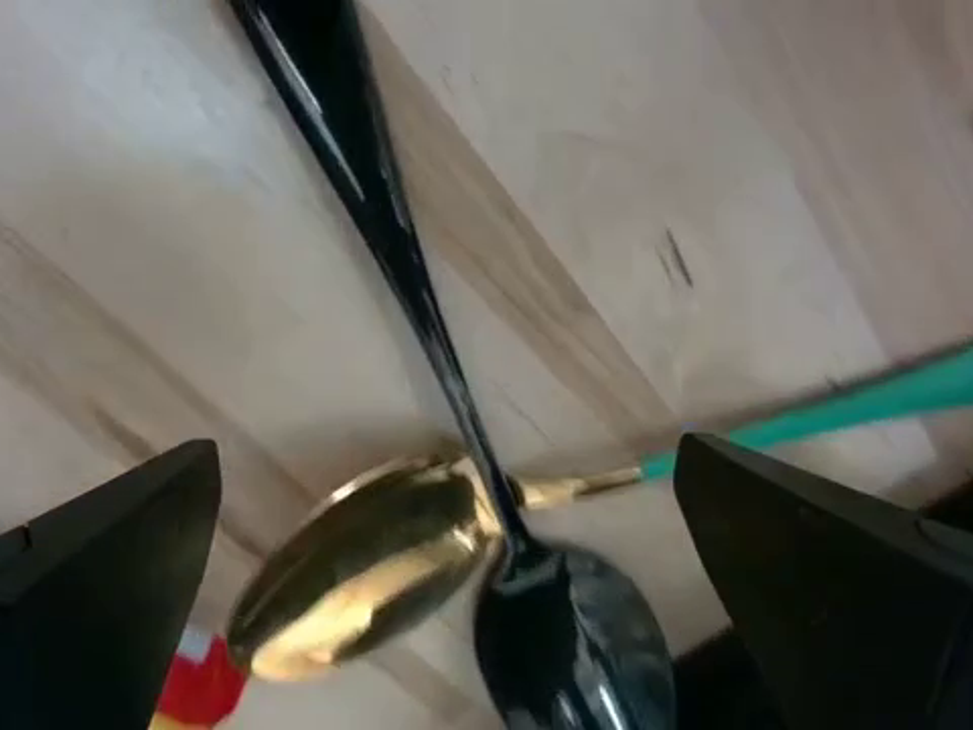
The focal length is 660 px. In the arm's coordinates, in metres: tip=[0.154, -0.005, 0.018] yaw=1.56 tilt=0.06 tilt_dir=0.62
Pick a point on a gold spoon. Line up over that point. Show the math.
Gold spoon: at (367, 558)
Spot straight below the gripper: (447, 387)
Gap right in the image ≈ -0.017 m
Gap up in the image ≈ -0.028 m
Image right, in the arm's axes = (cos(yaw), sin(yaw)) = (cos(1.56), sin(1.56)) = (0.011, 1.000)
Image up, in the arm's axes = (-sin(yaw), cos(yaw)) = (-1.000, 0.011)
Move = gap right × image right + gap up × image up = -0.017 × (0.011, 1.000) + (-0.028) × (-1.000, 0.011) = (0.028, -0.017) m
Goal = tip + move = (0.154, -0.005) + (0.028, -0.017) = (0.182, -0.022) m
Length of the move = √(0.028² + (-0.017)²) = 0.033 m
Lined up to begin with (within 0.02 m)? 0.033 ≥ 0.02, so no
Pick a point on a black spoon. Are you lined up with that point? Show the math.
Black spoon: at (388, 244)
Spot straight below the gripper: (447, 387)
Gap right in the image ≈ -0.012 m
Gap up in the image ≈ 0.032 m
Image right, in the arm's axes = (cos(yaw), sin(yaw)) = (cos(1.56), sin(1.56)) = (0.011, 1.000)
Image up, in the arm's axes = (-sin(yaw), cos(yaw)) = (-1.000, 0.011)
Move = gap right × image right + gap up × image up = -0.012 × (0.011, 1.000) + 0.032 × (-1.000, 0.011) = (-0.032, -0.012) m
Goal = tip + move = (0.154, -0.005) + (-0.032, -0.012) = (0.122, -0.017) m
Length of the move = √((-0.032)² + (-0.012)²) = 0.034 m
Lined up (within 0.02 m)? 0.034 ≥ 0.02, so no
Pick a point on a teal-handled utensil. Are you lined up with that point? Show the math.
Teal-handled utensil: at (913, 386)
Spot straight below the gripper: (447, 387)
Gap right in the image ≈ 0.106 m
Gap up in the image ≈ -0.003 m
Image right, in the arm's axes = (cos(yaw), sin(yaw)) = (cos(1.56), sin(1.56)) = (0.011, 1.000)
Image up, in the arm's axes = (-sin(yaw), cos(yaw)) = (-1.000, 0.011)
Move = gap right × image right + gap up × image up = 0.106 × (0.011, 1.000) + (-0.003) × (-1.000, 0.011) = (0.004, 0.106) m
Goal = tip + move = (0.154, -0.005) + (0.004, 0.106) = (0.158, 0.101) m
Length of the move = √(0.004² + 0.106²) = 0.106 m
Lined up (within 0.02 m)? 0.106 ≥ 0.02, so no
